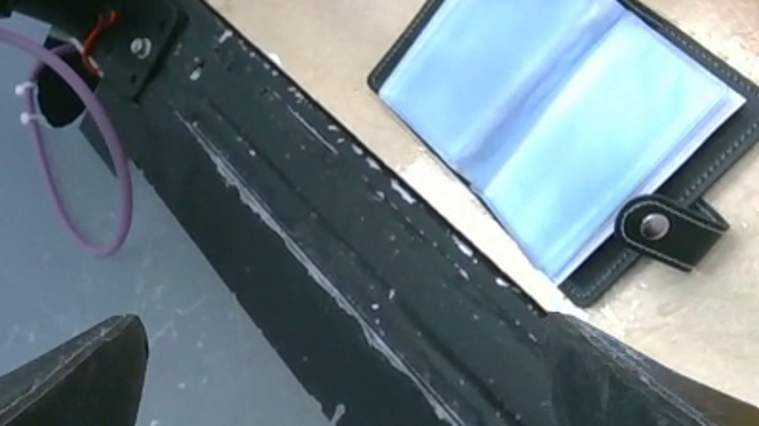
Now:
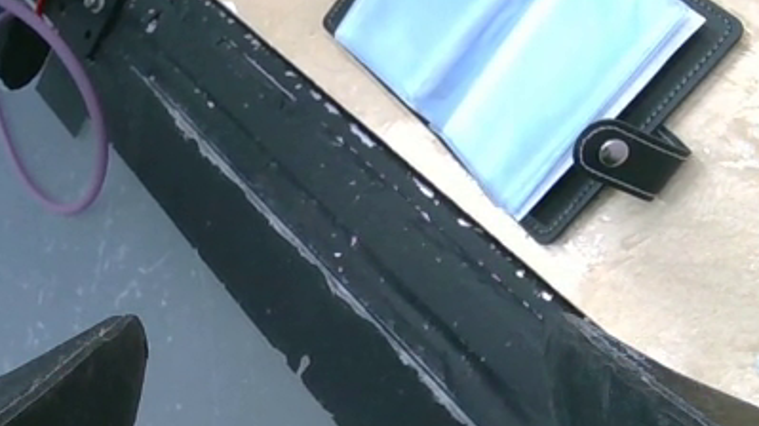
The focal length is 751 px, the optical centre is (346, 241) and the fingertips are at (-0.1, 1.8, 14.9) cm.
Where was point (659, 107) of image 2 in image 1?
[698, 181]
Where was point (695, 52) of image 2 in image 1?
[734, 130]
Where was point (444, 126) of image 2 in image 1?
[485, 188]
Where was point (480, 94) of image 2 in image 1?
[522, 159]
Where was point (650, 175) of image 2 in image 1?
[688, 248]
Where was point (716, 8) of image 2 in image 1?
[755, 88]
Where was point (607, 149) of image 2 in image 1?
[648, 222]
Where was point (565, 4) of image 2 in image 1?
[607, 77]
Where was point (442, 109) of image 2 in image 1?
[483, 171]
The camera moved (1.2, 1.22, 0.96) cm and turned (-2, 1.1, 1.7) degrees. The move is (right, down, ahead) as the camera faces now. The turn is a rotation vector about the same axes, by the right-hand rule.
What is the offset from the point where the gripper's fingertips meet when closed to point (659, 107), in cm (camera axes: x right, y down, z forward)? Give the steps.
In image 1: (698, 181)
Lens distortion: small
Without the rotation = (698, 181) rotated by (2, -1.1, -1.7) degrees = (680, 145)
Shift in y = 145 - 107 = 38 px
Pixels from centre = 145 - 241 = -96 px
Depth = (focal length * move down - pixels from centre * move ahead) / shift = (751 * 1.22 - (-96) * 0.96) / 38 = (916.22 - (-92.16)) / 38 = 1008.38 / 38 = 26.5 cm
Right of the camera = (x - centre x) * depth / focal length = (659 - 346) * 26.5 / 751 = 11.0 cm
Down from the camera = (y - centre y) * depth / focal length = (107 - 241) * 26.5 / 751 = -4.7 cm
From the fingertips = (right, down, depth) - fingertips = (11.0, -4.7, 26.5) - (-0.1, 1.8, 14.9) = (11.1, -6.5, 11.6) cm
Between the fingers? no
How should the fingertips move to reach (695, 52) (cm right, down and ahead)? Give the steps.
In image 1: (734, 130)
Lens distortion: small
Without the rotation = (734, 130) rotated by (2, -1.1, -1.7) degrees = (714, 93)
Shift in y = 93 - 52 = 41 px
Pixels from centre = 93 - 241 = -148 px
Depth = (focal length * move down - pixels from centre * move ahead) / shift = (751 * 1.22 - (-148) * 0.96) / 41 = (916.22 - (-142.08)) / 41 = 1058.3 / 41 = 25.8 cm
Right of the camera ≈ 12.2 cm
Down from the camera ≈ -6.6 cm
From the fingertips = (right, down, depth) - fingertips = (12.2, -6.6, 25.8) - (-0.1, 1.8, 14.9) = (12.3, -8.4, 10.9) cm
Between the fingers? no
